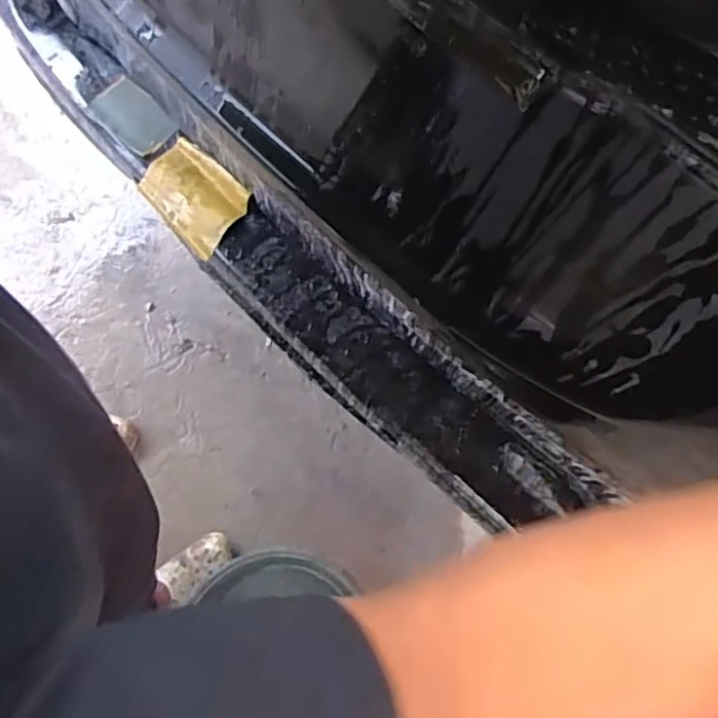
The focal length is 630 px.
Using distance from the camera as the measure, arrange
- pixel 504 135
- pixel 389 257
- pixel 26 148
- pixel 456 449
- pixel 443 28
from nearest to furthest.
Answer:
1. pixel 443 28
2. pixel 504 135
3. pixel 389 257
4. pixel 456 449
5. pixel 26 148

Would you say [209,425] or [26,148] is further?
[26,148]

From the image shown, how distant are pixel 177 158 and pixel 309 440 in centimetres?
73.4

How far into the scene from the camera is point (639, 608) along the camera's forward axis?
0.22 metres

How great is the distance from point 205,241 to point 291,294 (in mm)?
126

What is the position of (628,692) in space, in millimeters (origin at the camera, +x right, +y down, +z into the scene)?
(86, 103, 216)

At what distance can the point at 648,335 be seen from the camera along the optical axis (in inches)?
14.52

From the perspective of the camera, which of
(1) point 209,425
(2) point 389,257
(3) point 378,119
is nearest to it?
(3) point 378,119

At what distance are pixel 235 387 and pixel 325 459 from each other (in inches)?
9.73

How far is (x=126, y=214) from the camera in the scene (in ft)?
4.82

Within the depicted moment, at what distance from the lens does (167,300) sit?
1427mm

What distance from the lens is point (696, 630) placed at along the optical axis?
215 millimetres

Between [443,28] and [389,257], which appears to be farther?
[389,257]

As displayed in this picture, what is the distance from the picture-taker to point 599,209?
13.57 inches

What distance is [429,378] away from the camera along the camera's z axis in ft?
2.31

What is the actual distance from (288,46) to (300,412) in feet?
3.23

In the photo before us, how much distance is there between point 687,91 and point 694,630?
0.637ft

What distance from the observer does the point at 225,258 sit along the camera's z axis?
74.8cm

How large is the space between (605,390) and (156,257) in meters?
1.24

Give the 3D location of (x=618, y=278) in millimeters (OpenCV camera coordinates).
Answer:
(153, -50, 366)

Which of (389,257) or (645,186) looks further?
(389,257)

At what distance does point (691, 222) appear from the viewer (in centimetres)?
31.2

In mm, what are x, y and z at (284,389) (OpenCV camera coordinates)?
(-160, 54, 1390)
